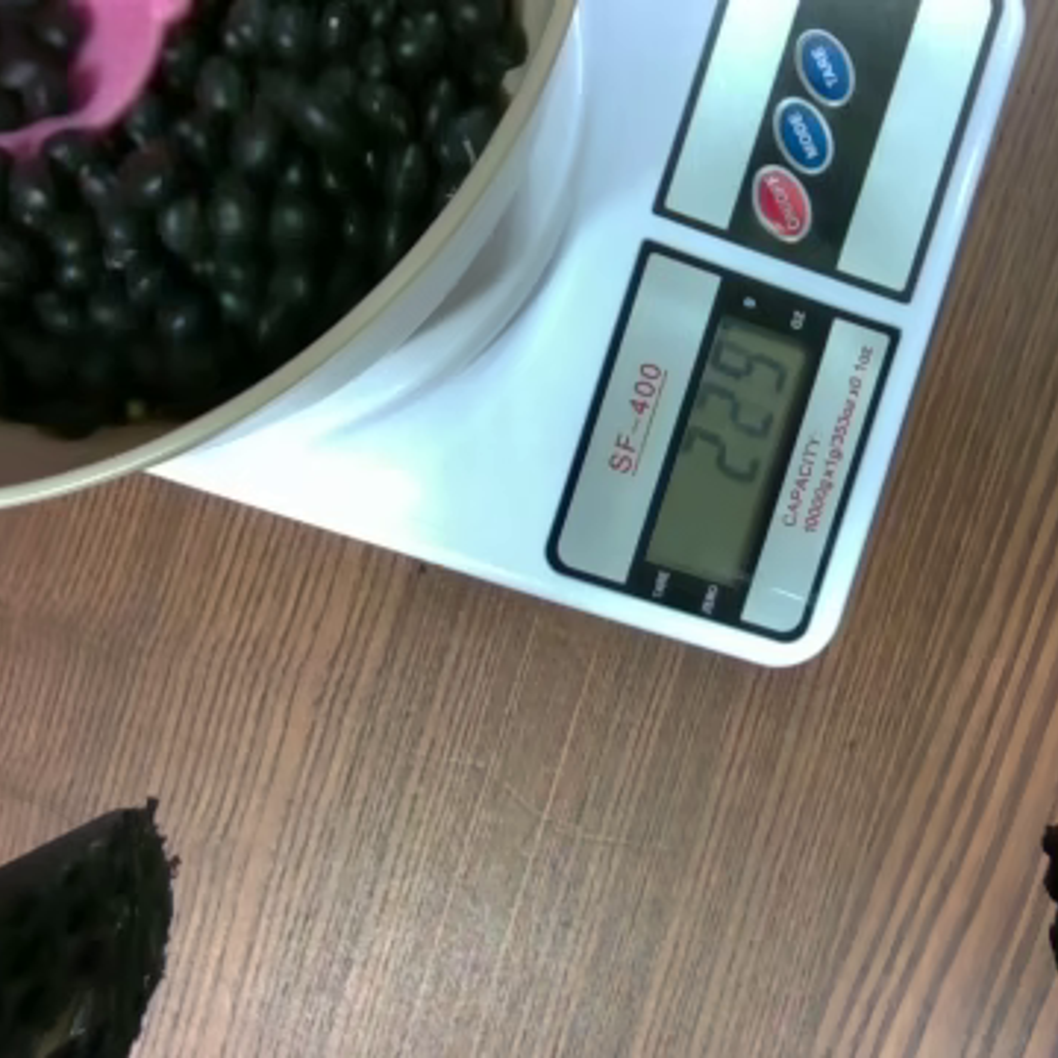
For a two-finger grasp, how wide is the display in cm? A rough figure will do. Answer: 2 cm
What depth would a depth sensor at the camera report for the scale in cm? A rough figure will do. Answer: 19 cm
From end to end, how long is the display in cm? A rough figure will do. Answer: 5 cm
